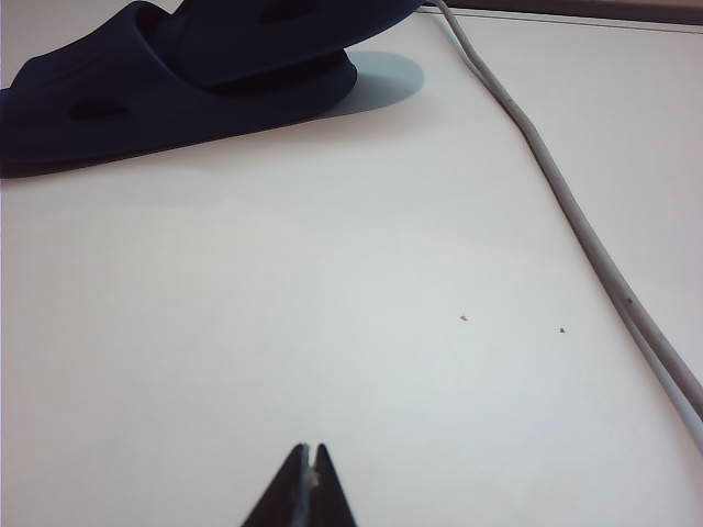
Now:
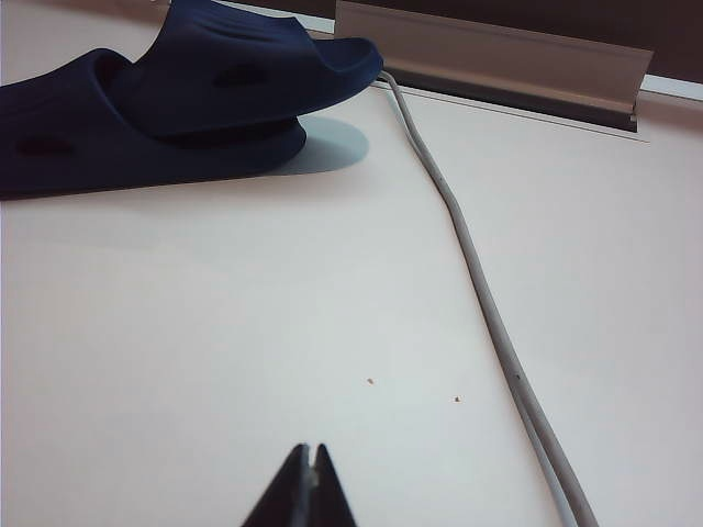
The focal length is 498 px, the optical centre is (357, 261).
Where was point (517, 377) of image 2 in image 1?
[629, 301]
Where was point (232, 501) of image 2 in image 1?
[334, 447]
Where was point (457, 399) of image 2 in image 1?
[562, 329]
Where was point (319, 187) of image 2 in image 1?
[377, 124]
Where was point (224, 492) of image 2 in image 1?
[325, 439]
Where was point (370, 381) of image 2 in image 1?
[463, 318]
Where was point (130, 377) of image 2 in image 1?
[213, 331]
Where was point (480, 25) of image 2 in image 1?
out of view
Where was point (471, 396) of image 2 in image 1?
[576, 326]
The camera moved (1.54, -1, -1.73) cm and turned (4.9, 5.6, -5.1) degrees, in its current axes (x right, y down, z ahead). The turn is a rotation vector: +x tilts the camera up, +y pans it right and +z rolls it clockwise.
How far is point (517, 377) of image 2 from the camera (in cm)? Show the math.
Match in image 1: (629, 301)
Lens distortion: small
Corrected for the turn = (629, 301) rotated by (-4.9, -5.6, 5.1) degrees = (565, 363)
Shift in x = 565 - 517 = 48 px
Pixels from centre = 565 - 357 = 208 px
Depth = (focal length * move right - pixels from centre * move ahead) / shift = (498 * 1.54 - 208 * (-1.73)) / 48 = (766.92 - (-359.84)) / 48 = 1126.76 / 48 = 23.5 cm
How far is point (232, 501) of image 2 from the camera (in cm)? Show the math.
Match in image 1: (334, 447)
Lens distortion: small
Corrected for the turn = (334, 447) rotated by (-4.9, -5.6, 5.1) degrees = (264, 494)
Shift in x = 264 - 232 = 32 px
Pixels from centre = 264 - 357 = -93 px
Depth = (focal length * move right - pixels from centre * move ahead) / shift = (498 * 1.54 - (-93) * (-1.73)) / 32 = (766.92 - 160.89) / 32 = 606.03 / 32 = 18.9 cm
